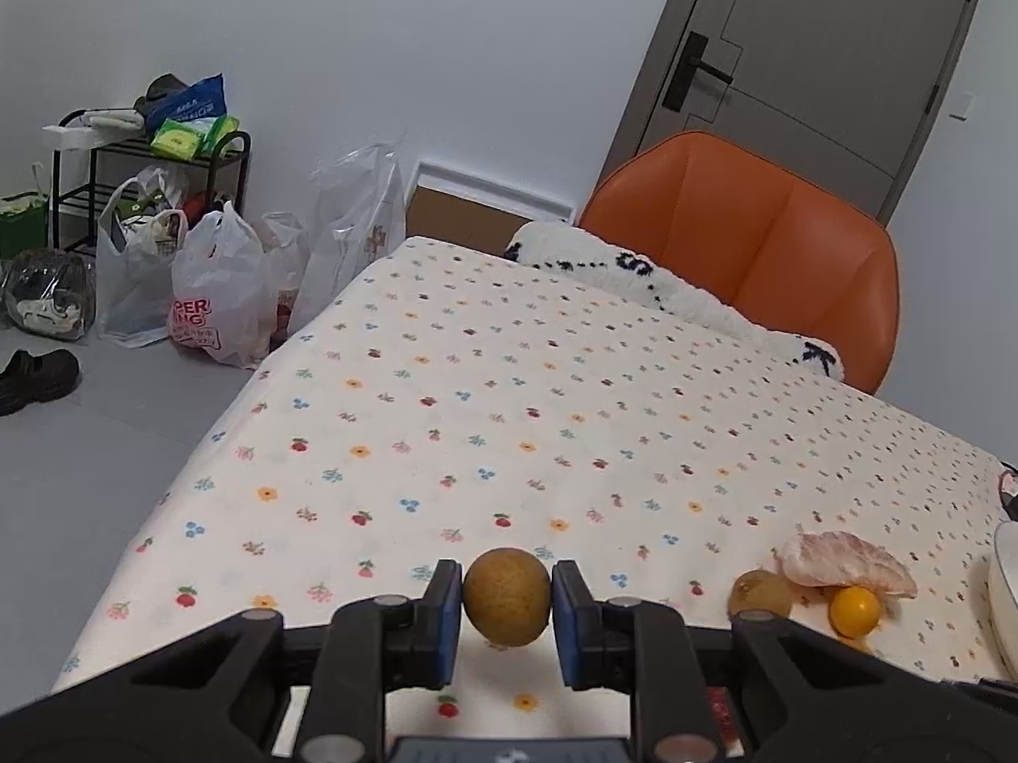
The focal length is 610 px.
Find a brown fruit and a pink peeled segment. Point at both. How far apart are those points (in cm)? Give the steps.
Brown fruit: at (505, 586), depth: about 14.3 cm
Pink peeled segment: at (833, 557), depth: about 26.0 cm
Offset across the image: about 16.0 cm
Depth offset = 26.0 - 14.3 = 11.7 cm
Straight-line distance = sqrt(offset across the image^2 + depth offset^2) = sqrt(16.0^2 + 11.7^2) = 19.8 cm
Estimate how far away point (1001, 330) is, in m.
1.038
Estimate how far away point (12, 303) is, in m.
1.173
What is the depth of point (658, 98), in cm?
142.2
